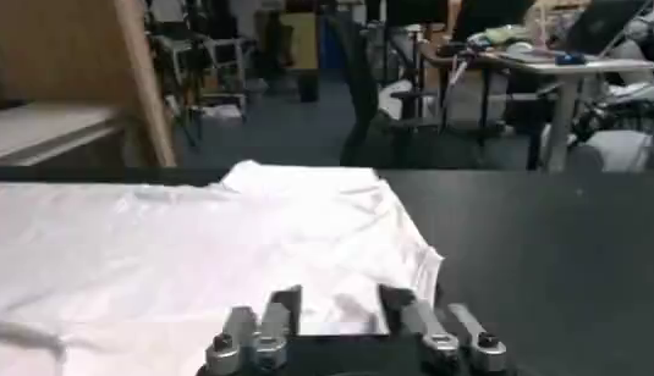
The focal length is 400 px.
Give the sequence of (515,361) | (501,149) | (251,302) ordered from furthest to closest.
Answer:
(501,149) > (251,302) > (515,361)

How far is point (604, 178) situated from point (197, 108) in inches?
174.95

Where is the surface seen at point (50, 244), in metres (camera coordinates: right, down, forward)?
(-0.275, 0.056, 0.388)

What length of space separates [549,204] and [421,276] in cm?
20.3

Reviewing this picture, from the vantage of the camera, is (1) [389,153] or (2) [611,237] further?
(1) [389,153]

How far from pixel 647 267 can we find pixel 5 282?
1.720ft

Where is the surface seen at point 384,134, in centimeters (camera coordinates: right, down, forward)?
(21.5, -19.8, 150.6)

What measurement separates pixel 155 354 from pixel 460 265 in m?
0.234

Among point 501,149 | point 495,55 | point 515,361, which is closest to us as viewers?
point 515,361

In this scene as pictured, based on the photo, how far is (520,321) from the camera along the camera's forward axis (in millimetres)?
261

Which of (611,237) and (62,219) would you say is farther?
(62,219)

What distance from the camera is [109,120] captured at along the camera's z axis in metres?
1.083

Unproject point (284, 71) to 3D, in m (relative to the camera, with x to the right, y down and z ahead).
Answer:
(-0.721, -1.951, 6.747)

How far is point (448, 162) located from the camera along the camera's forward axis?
5.069 feet

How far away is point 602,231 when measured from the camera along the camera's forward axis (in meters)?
0.361

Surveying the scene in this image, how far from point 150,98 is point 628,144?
9.089 feet

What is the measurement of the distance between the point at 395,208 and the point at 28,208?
17.22 inches

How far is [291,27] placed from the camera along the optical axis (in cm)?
654.1

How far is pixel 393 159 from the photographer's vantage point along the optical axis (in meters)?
1.476

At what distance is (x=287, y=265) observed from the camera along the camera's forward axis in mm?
333

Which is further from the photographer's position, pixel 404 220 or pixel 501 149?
pixel 501 149

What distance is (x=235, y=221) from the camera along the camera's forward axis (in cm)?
41.5

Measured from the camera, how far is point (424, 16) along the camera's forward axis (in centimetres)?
208.4
